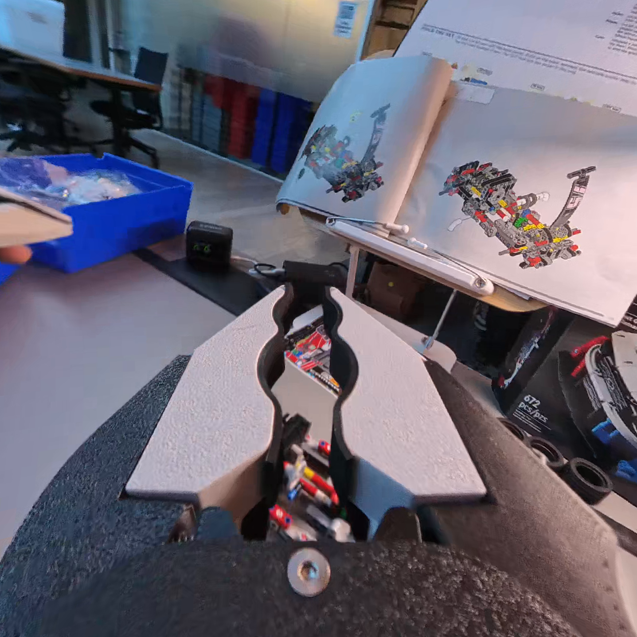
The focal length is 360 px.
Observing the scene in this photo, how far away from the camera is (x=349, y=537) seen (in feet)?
0.883

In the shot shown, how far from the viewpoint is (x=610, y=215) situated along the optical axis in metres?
0.349

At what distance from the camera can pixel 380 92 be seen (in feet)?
1.369

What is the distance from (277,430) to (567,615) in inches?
2.07

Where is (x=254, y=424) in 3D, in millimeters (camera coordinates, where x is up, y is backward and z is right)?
(-23, -76, -14)

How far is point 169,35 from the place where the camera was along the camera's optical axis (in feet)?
15.196

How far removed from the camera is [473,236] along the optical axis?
1.296 feet

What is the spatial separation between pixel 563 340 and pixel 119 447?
0.454m

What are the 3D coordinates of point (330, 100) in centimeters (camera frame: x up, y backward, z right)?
(29.6, -49.2, 1.6)

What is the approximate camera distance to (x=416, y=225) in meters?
0.421

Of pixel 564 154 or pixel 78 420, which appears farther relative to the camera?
pixel 564 154

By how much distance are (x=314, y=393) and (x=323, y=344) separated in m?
0.099

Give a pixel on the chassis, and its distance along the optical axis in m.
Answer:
[304,482], 0.297 m

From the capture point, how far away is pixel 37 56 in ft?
8.477

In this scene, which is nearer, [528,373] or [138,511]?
[138,511]

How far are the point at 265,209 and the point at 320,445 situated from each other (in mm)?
3252

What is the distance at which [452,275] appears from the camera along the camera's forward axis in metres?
0.390
